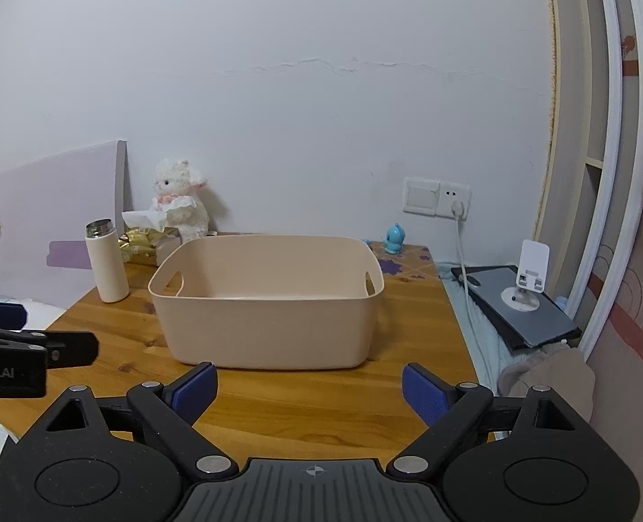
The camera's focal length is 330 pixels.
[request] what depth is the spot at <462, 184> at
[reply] Looks like 79.1 centimeters.
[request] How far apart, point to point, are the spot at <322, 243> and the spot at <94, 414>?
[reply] ~49.8 centimeters
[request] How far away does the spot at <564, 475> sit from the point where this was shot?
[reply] Approximately 4.2 centimeters.
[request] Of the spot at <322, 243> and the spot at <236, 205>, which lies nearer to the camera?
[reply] The nearer one is the spot at <322, 243>.
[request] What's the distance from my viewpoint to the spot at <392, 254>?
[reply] The spot at <392, 254> sits about 80.4 centimeters away.
